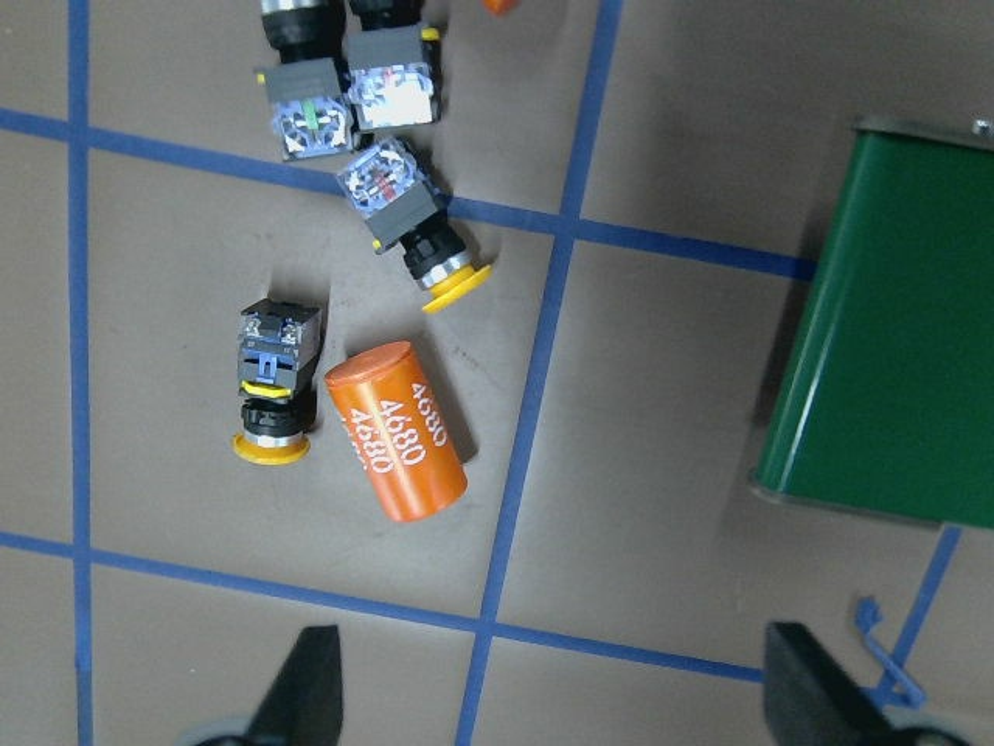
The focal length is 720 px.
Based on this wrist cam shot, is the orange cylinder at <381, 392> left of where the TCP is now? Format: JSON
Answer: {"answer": true}
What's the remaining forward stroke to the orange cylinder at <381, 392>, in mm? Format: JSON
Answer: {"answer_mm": 180}
